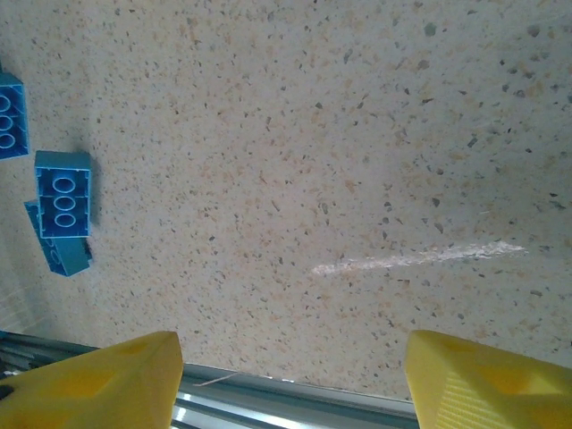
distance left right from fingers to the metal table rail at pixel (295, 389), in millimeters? Right: 3 millimetres.
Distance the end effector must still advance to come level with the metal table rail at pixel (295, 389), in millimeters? ~80 millimetres.
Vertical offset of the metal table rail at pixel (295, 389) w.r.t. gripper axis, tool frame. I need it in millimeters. Down: 120 millimetres.
